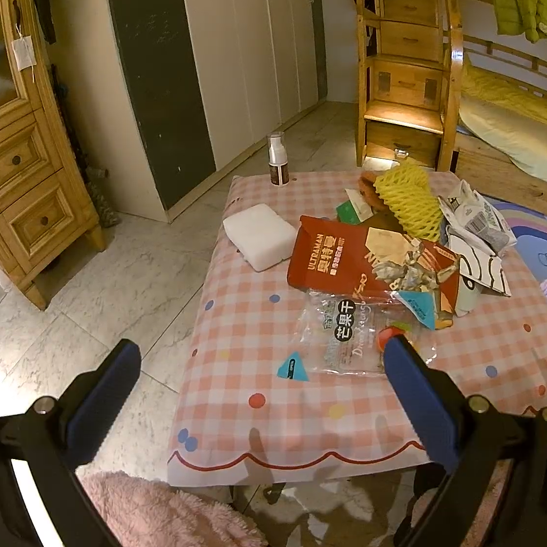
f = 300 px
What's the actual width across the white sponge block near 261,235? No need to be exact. 7 centimetres.
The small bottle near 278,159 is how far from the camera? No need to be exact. 49 centimetres.
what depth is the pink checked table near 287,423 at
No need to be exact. 23 centimetres.
